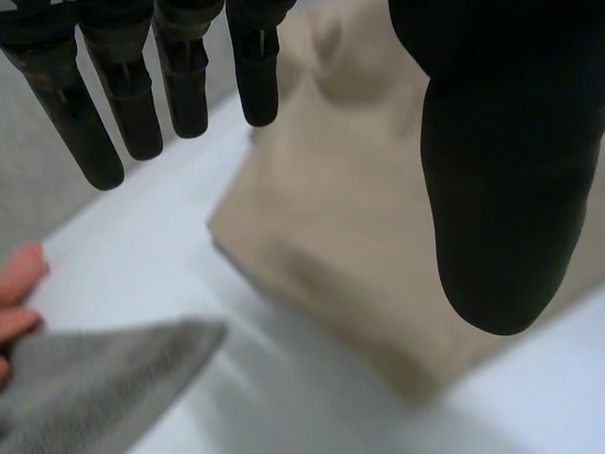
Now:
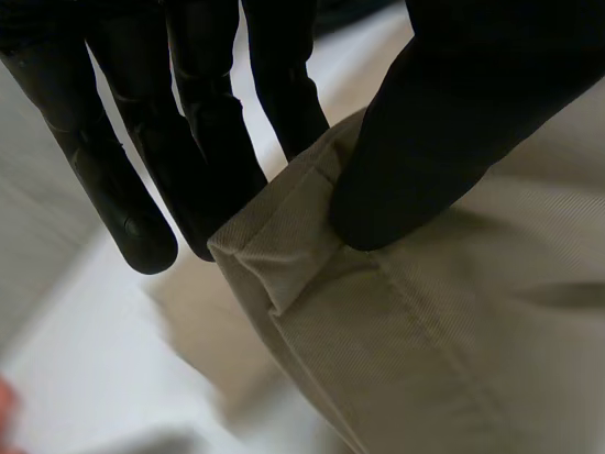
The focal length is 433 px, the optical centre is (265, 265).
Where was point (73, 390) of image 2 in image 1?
[102, 268]
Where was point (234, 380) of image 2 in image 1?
[284, 284]
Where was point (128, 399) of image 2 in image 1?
[157, 284]
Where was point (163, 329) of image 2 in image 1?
[213, 225]
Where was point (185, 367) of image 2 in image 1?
[229, 263]
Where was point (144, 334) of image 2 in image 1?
[191, 228]
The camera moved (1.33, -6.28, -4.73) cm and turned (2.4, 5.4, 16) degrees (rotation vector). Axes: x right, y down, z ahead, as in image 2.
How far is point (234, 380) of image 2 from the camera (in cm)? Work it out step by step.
In image 1: (284, 284)
Lens distortion: small
With the camera's turn undone = (284, 284) rotated by (-2.4, -5.4, -16) degrees = (251, 302)
Disparity in y = 302 - 380 = -78 px
Pixels from centre = 302 - 265 = 37 px
Depth = (focal length * move down - pixels from centre * move ahead) / disparity = (433 * (-6.28) - 37 * (-4.73)) / (-78) = (-2719.24 - (-175.01)) / (-78) = -2544.23 / (-78) = 32.6 cm
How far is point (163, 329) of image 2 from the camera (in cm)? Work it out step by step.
In image 1: (213, 225)
Lens distortion: small
With the camera's turn undone = (213, 225) rotated by (-2.4, -5.4, -16) degrees = (165, 264)
Disparity in y = 264 - 329 = -65 px
Pixels from centre = 264 - 265 = -1 px
Depth = (focal length * move down - pixels from centre * move ahead) / disparity = (433 * (-6.28) - (-1) * (-4.73)) / (-65) = (-2719.24 - 4.73) / (-65) = -2723.97 / (-65) = 41.9 cm
